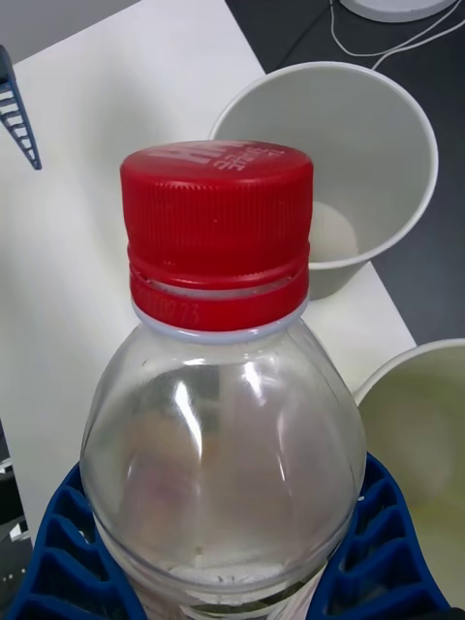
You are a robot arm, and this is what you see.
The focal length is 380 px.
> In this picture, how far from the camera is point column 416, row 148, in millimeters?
352
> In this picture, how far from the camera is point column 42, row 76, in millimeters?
713
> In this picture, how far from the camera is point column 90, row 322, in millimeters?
588
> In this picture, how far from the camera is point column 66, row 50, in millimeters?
718
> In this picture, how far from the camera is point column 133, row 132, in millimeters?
655
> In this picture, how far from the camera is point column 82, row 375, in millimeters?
570
